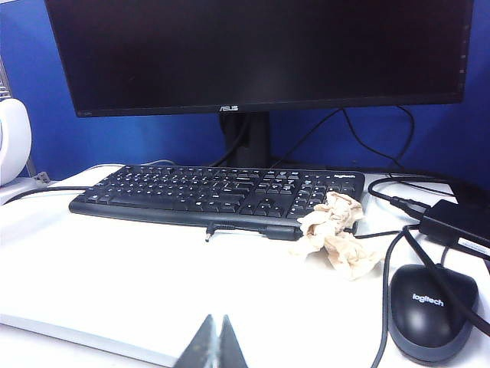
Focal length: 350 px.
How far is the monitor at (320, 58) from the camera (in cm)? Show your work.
Real span: about 60.2 cm
Edge pixels: (60, 58), (466, 58)
Span in the image = 466 - 60 = 406 px
Distance from the camera = focal length * real span / span in the image = 350 * 60.2 / 406 = 51.9 cm
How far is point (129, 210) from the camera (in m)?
0.505
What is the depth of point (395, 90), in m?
0.437
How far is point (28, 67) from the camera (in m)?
0.823
